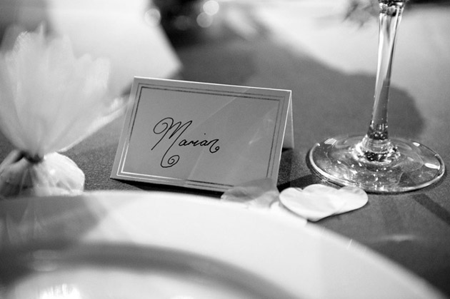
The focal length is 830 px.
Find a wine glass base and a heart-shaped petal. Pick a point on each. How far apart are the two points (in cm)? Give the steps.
Wine glass base: pixel (376, 173), depth ≈ 44.1 cm
Heart-shaped petal: pixel (322, 200), depth ≈ 41.1 cm
Difference across the image ≈ 3.5 cm
Depth difference = 44.1 - 41.1 = 3.0 cm
Total distance = √(difference across the image² + depth difference²) = √(3.5² + 3.0²) = 4.6 cm
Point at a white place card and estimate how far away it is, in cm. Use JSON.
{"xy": [202, 134], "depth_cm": 43.6}
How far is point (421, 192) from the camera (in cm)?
42.6
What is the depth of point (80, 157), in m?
0.462
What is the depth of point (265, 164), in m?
0.425
